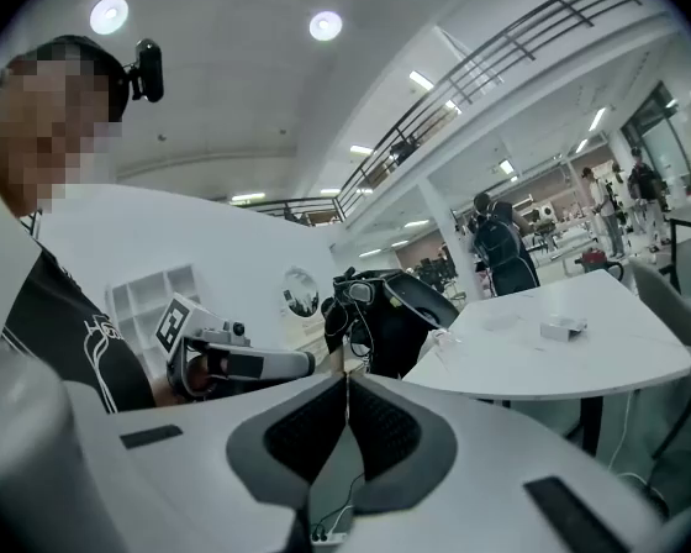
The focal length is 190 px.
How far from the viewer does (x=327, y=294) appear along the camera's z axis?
2454 millimetres

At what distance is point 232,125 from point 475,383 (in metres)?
5.973

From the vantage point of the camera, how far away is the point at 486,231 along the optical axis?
1.242 meters

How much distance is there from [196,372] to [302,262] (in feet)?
7.505

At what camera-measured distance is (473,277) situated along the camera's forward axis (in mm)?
2653

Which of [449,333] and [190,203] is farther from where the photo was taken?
[190,203]

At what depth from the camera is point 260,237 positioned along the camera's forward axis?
85.16 inches

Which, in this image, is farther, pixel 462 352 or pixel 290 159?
pixel 290 159

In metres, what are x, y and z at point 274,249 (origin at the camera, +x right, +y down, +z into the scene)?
(-0.874, -0.329, 2.219)

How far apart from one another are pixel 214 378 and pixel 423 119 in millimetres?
4375

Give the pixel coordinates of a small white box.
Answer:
[563, 328]

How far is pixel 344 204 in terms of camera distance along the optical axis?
497.5 cm

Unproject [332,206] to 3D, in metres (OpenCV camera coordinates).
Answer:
(-0.366, -1.953, 5.058)

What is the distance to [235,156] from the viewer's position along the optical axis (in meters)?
4.370

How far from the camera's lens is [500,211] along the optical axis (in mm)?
1156

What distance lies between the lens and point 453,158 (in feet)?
7.981

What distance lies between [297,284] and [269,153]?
4948 millimetres

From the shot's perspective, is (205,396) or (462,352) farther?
(462,352)
